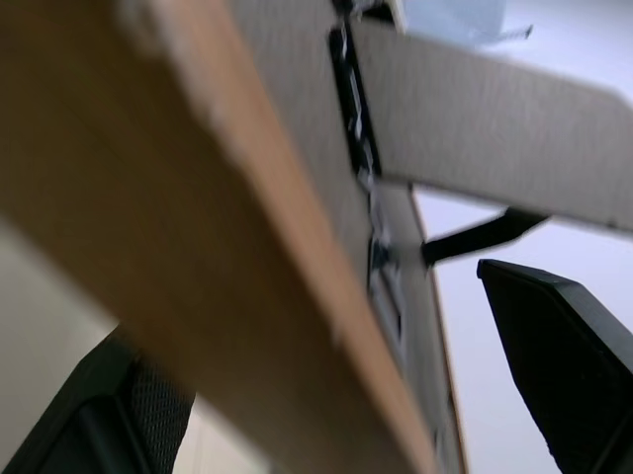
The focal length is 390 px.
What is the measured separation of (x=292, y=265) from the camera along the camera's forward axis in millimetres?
53

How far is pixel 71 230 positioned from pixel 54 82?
18 millimetres

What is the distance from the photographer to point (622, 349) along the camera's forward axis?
0.198 feet

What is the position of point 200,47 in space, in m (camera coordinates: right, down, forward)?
(-0.013, -0.021, 0.044)

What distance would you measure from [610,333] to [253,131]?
6.5 cm

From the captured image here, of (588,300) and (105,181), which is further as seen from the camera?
(588,300)

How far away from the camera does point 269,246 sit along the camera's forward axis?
0.051 metres

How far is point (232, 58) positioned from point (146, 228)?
25 mm

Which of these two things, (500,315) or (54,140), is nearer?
(54,140)

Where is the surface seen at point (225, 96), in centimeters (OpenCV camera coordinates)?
(-1.0, -1.7, 4.7)

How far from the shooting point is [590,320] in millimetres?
65

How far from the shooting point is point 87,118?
43 millimetres

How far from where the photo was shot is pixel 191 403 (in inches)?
3.37

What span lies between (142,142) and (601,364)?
73mm

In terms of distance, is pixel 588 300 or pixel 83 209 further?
pixel 588 300

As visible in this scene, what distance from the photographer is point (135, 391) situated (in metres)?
0.063

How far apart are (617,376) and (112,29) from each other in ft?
0.271

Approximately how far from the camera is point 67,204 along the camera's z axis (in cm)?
4.8

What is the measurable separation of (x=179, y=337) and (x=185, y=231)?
0.66 inches

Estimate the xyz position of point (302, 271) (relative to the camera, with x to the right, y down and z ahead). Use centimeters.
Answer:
(-0.1, 0.5, 5.4)

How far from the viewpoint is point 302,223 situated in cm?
5.8
